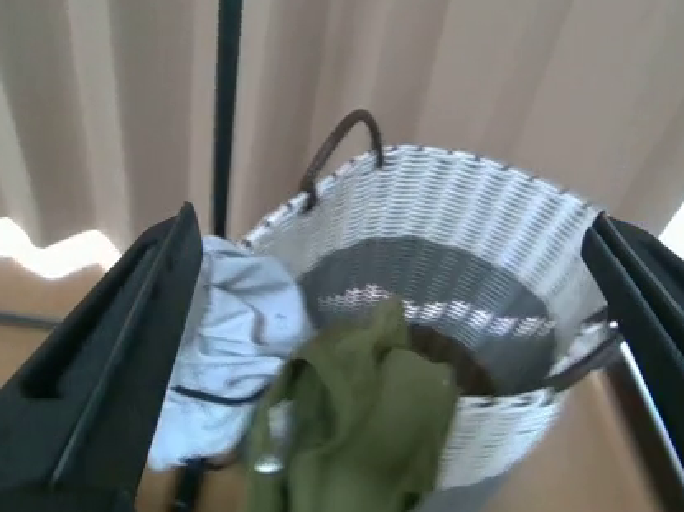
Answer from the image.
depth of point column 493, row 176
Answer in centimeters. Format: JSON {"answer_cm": 72.4}
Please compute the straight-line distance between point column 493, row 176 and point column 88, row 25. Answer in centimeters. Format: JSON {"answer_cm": 60.0}
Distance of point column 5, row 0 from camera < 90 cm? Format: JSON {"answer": true}
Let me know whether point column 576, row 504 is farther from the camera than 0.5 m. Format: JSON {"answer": true}
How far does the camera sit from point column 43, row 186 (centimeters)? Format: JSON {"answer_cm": 89.4}
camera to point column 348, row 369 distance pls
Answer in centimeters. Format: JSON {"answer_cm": 37.3}
